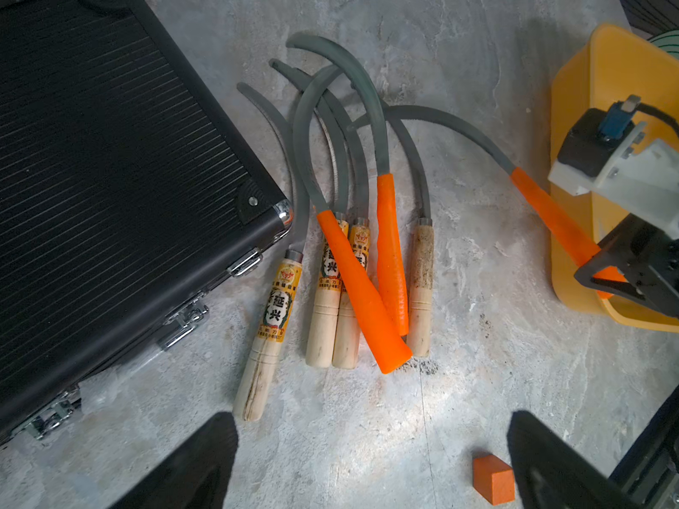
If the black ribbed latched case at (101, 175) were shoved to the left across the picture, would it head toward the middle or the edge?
The edge

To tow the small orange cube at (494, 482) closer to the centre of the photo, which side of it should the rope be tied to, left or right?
Left

